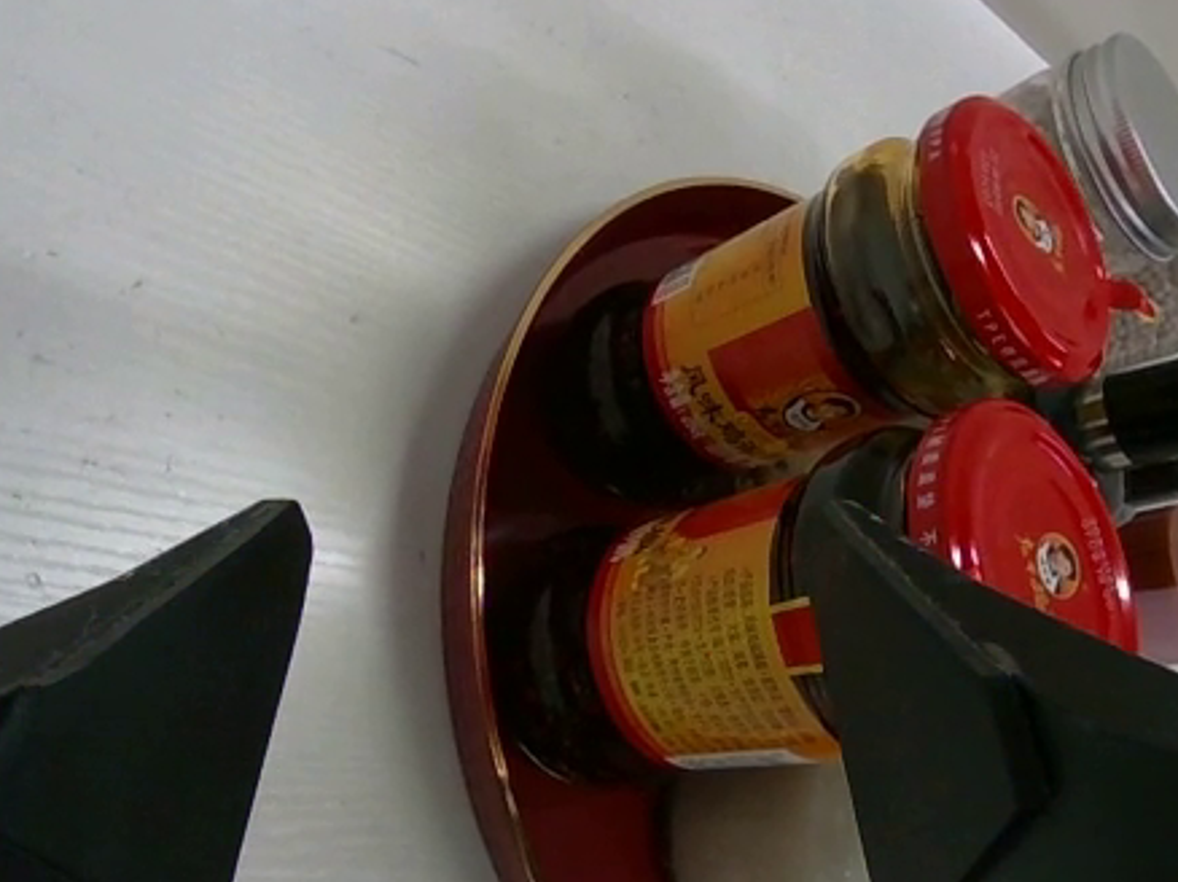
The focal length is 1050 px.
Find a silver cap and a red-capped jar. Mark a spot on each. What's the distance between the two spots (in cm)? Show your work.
Silver cap: pixel (1152, 165), depth ≈ 24.7 cm
Red-capped jar: pixel (942, 283), depth ≈ 20.8 cm
Difference across the image ≈ 7.1 cm
Depth difference = 24.7 − 20.8 = 3.9 cm
Distance = √(difference across the image² + depth difference²) = √(7.1² + 3.9²) = 8.1 cm
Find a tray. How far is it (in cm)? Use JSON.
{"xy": [579, 851], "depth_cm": 26.4}
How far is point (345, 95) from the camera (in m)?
0.289
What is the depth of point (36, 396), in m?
0.213
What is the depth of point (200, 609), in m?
0.108
